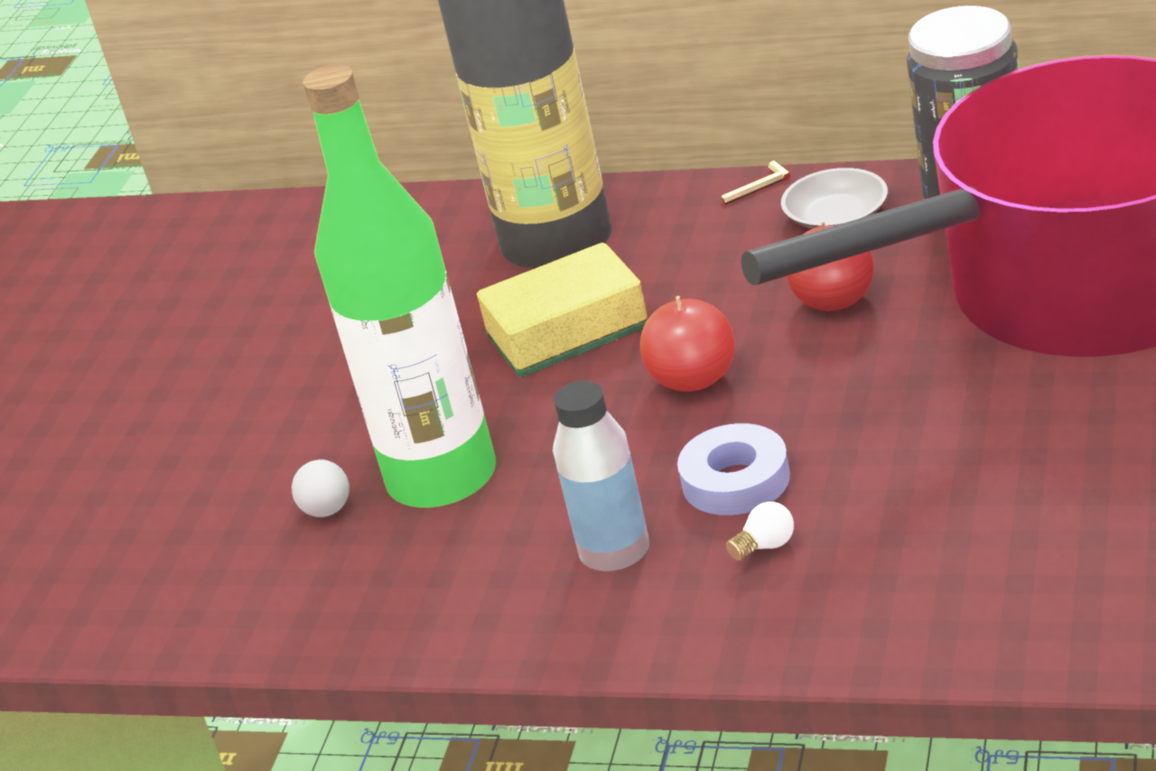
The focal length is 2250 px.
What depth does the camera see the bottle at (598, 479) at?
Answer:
roughly 1.35 m
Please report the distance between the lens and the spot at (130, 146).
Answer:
roughly 4.01 m
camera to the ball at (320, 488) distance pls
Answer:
roughly 1.47 m
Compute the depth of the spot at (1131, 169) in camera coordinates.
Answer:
roughly 1.60 m
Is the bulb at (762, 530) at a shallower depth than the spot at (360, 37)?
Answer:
yes
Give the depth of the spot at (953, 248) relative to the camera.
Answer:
roughly 1.51 m
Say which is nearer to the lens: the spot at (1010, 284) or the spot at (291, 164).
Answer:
the spot at (1010, 284)
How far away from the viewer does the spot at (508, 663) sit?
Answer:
roughly 1.34 m
